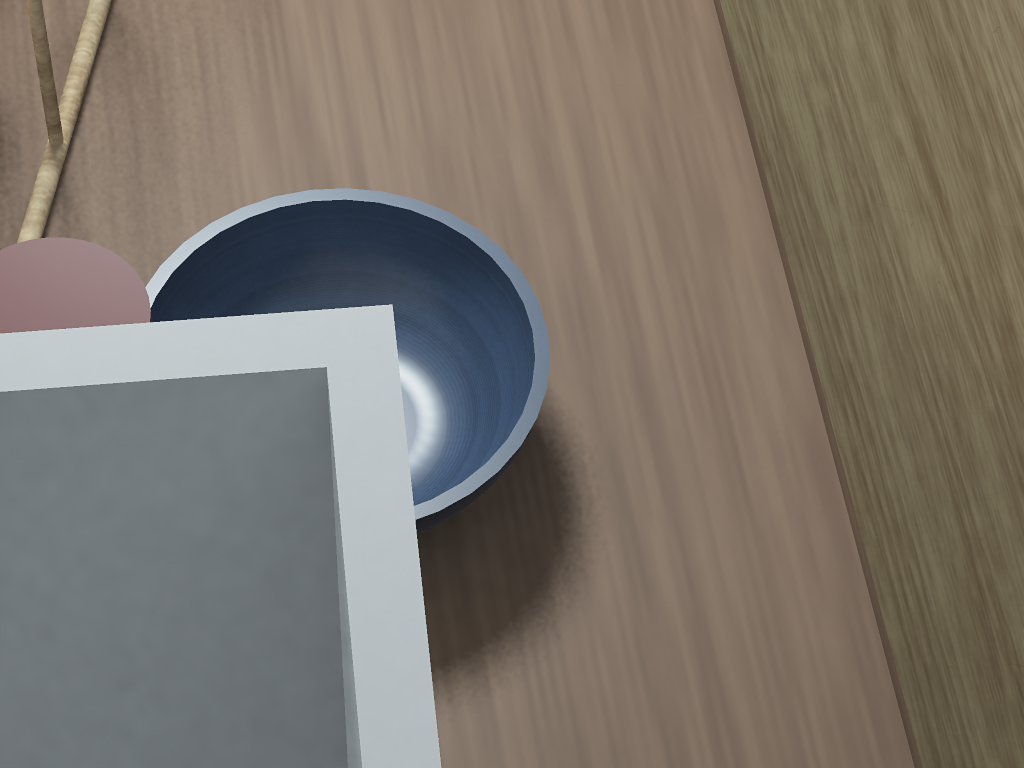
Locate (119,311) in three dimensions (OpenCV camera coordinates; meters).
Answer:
(-0.058, -0.011, 0.450)

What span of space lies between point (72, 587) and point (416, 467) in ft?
0.728

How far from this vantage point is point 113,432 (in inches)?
14.51

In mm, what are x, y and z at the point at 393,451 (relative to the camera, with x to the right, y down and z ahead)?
(-14, 8, 355)

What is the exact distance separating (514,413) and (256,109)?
11.1 centimetres

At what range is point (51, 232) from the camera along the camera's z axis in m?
0.652

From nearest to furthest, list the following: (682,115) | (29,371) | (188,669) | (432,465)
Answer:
(29,371) < (188,669) < (432,465) < (682,115)

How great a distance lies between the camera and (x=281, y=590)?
402mm

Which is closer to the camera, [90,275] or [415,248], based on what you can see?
[90,275]

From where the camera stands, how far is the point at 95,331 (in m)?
0.365

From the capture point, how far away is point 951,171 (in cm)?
173.9

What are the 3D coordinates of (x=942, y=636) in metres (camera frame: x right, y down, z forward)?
(0.220, 0.129, 1.560)

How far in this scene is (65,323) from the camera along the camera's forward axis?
0.449 meters

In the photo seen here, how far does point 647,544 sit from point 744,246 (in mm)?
79

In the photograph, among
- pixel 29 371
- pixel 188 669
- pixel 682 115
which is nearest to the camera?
pixel 29 371

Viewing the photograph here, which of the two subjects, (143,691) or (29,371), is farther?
(143,691)

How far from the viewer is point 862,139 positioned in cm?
175.2

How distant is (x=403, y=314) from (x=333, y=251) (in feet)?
0.064

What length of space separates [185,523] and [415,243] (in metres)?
0.245

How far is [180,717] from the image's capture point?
0.426 meters

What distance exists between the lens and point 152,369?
36.2cm

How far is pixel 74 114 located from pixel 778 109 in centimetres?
113.1
